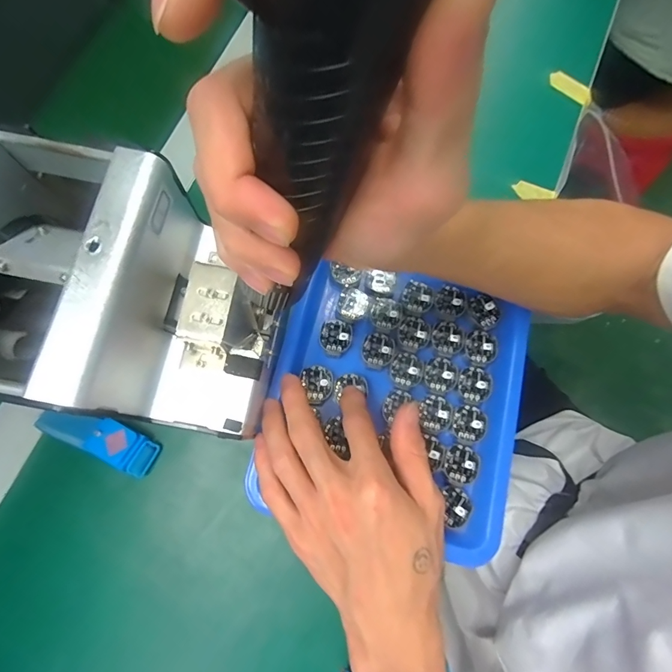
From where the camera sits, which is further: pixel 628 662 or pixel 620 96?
pixel 620 96

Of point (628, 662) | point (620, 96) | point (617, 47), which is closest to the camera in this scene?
point (628, 662)

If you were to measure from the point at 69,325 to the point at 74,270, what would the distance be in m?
0.025

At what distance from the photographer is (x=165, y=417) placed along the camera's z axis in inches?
8.76

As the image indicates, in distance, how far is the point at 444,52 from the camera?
0.082 meters

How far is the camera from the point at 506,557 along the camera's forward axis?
419 millimetres

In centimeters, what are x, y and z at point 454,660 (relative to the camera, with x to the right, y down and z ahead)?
(12.2, 33.6, 41.8)

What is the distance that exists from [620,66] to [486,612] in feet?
2.740

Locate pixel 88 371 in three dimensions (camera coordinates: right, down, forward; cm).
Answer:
(-10.2, 1.4, 16.7)

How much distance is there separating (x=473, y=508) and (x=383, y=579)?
9.1 cm

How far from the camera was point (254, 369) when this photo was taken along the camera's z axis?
23.2cm

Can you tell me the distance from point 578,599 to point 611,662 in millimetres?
48

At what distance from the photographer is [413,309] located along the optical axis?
12.46 inches

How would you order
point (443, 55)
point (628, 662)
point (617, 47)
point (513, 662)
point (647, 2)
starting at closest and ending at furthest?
point (443, 55)
point (628, 662)
point (513, 662)
point (647, 2)
point (617, 47)

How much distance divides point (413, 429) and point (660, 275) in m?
0.182

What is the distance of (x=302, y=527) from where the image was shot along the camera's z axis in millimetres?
237

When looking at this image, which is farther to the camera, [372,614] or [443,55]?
[372,614]

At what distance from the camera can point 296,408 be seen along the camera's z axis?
25.0 centimetres

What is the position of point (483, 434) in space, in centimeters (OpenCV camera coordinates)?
(10.6, 7.1, 29.1)

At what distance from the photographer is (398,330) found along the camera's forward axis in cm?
31.1

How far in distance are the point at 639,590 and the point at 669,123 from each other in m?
0.868

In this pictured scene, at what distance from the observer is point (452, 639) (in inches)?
16.48

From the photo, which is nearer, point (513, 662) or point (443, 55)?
point (443, 55)
